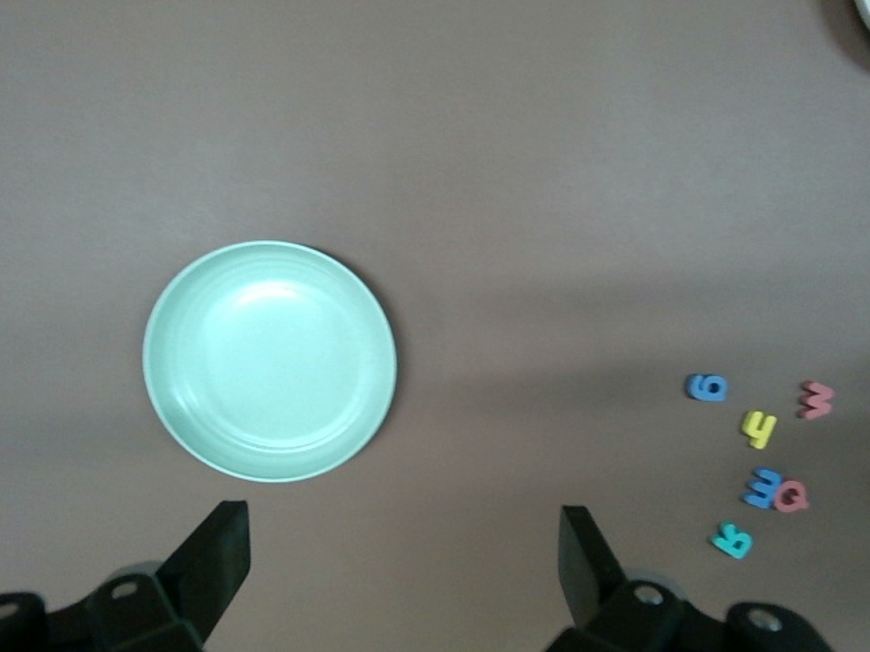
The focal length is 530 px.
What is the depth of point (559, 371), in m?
0.470
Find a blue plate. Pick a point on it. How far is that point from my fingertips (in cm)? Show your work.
Where the fingertips would meet: at (406, 530), depth ≈ 16.4 cm
Blue plate: at (269, 347), depth ≈ 44.4 cm
Ahead = object depth − fingertip depth = 44.4 − 16.4 = 28.0 cm
Right of the fingertips ≈ -13.2 cm
Down from the fingertips ≈ -4.9 cm
Distance = √(ahead² + right² + down²) = √(28.0² + (-13.2)² + (-4.9)²) = 31.3 cm
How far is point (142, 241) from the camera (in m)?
0.426
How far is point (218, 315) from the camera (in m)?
0.436
